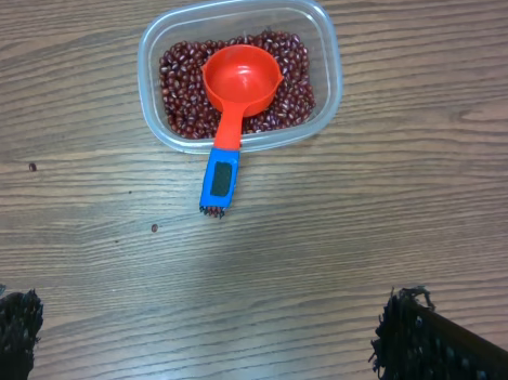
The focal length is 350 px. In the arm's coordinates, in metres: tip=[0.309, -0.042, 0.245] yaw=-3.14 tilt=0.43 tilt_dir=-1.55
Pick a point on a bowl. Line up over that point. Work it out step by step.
Bowl: pixel (220, 18)
Where the gripper would land: (217, 218)
Error right in the image ~ 0.002 m
Error up in the image ~ 0.171 m
Image right, in the arm's axes = (cos(yaw), sin(yaw)) = (cos(-3.14), sin(-3.14)) = (-1.000, -0.002)
Image up, in the arm's axes = (-sin(yaw), cos(yaw)) = (0.002, -1.000)
Move = error right * image right + error up * image up = 0.002 * (-1.000, -0.002) + 0.171 * (0.002, -1.000) = (-0.002, -0.171) m
Target = tip + move = (0.309, -0.042) + (-0.002, -0.171) = (0.307, -0.213) m
Distance to move = sqrt((-0.002)**2 + (-0.171)**2) = 0.171 m
Already lined up (within 0.02 m)? 0.171 >= 0.02, so no
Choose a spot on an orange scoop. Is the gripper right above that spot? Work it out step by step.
Orange scoop: pixel (242, 75)
Where the gripper would land: (217, 218)
Error right in the image ~ 0.022 m
Error up in the image ~ 0.133 m
Image right, in the arm's axes = (cos(yaw), sin(yaw)) = (cos(-3.14), sin(-3.14)) = (-1.000, -0.002)
Image up, in the arm's axes = (-sin(yaw), cos(yaw)) = (0.002, -1.000)
Move = error right * image right + error up * image up = 0.022 * (-1.000, -0.002) + 0.133 * (0.002, -1.000) = (-0.022, -0.133) m
Target = tip + move = (0.309, -0.042) + (-0.022, -0.133) = (0.287, -0.175) m
Distance to move = sqrt((-0.022)**2 + (-0.133)**2) = 0.135 m
Lined up (within 0.02 m)? 0.135 >= 0.02, so no
